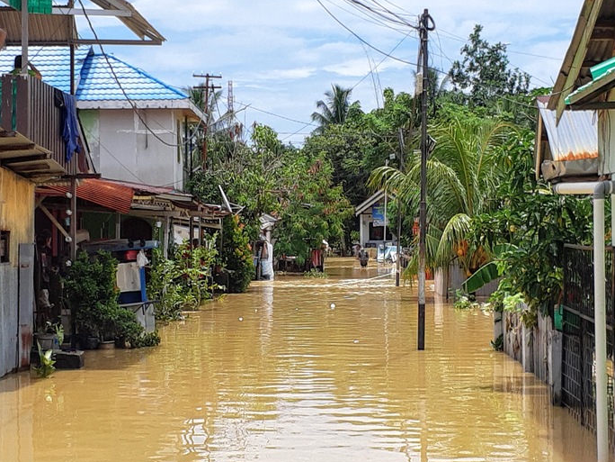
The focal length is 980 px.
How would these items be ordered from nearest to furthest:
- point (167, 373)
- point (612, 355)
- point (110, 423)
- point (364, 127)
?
point (612, 355)
point (110, 423)
point (167, 373)
point (364, 127)

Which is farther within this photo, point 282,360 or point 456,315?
point 456,315

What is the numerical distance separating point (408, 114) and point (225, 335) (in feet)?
120

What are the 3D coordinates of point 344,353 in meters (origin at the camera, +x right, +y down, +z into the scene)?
(0.73, 2.41, 19.21)

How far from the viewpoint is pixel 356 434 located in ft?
37.9

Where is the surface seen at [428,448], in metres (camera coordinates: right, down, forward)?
(1.35, 2.43, 10.93)

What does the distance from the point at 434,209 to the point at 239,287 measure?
436 inches

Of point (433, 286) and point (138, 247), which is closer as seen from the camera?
point (138, 247)

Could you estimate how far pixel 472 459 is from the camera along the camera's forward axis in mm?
10424

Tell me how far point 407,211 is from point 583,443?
1228 inches

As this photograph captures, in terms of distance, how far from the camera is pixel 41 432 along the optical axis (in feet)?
38.5

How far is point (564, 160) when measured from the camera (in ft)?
37.6

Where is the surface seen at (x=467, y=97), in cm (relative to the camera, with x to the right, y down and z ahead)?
(1004, -833, 6100)

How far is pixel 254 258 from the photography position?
47.6 m

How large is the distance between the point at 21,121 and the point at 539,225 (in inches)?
304

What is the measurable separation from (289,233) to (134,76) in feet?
74.4

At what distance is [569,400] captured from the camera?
1279 centimetres

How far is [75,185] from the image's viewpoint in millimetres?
18693

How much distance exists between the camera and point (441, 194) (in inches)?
1150

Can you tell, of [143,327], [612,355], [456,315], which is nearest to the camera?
[612,355]

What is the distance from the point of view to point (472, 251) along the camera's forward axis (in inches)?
1096

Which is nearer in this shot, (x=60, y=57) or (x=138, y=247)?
(x=138, y=247)

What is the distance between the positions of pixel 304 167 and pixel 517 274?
42.7 meters
